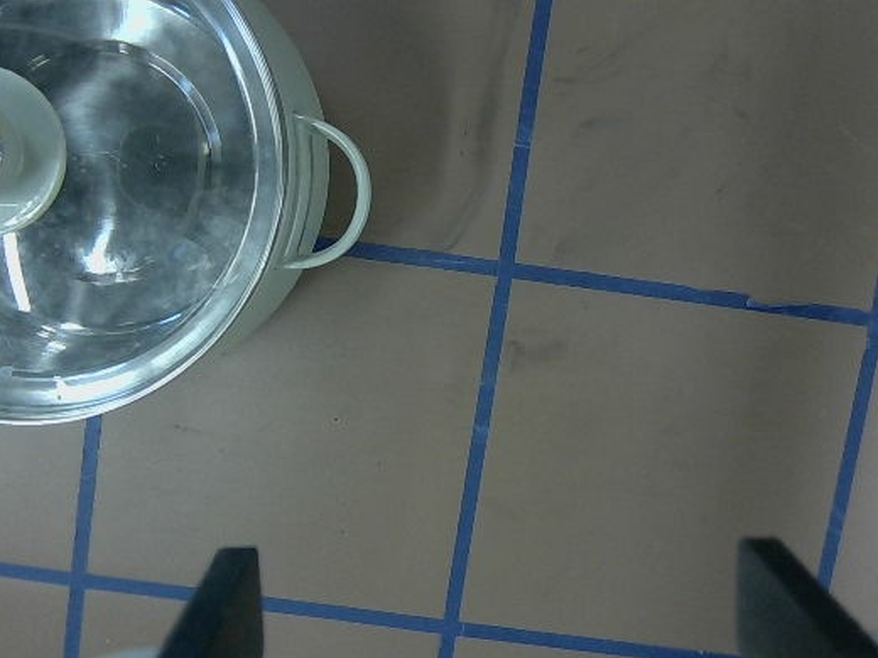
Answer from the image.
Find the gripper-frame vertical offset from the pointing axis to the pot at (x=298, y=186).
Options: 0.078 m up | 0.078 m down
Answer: 0.078 m up
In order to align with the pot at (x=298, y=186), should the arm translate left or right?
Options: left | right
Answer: left
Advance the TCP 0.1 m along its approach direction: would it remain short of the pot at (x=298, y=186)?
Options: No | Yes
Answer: Yes
